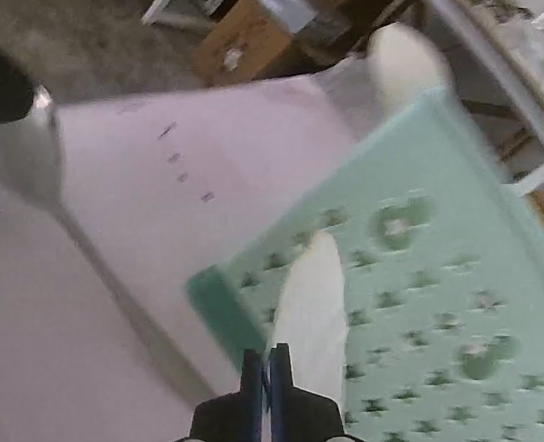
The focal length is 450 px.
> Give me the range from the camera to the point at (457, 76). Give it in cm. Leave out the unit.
178.0
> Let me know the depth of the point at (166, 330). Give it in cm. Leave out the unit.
20.7
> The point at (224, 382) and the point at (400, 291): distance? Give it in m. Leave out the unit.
0.099
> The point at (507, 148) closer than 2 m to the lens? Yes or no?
yes
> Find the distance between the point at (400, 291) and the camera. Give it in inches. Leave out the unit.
6.8
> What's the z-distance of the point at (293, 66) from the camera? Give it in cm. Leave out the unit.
138.4
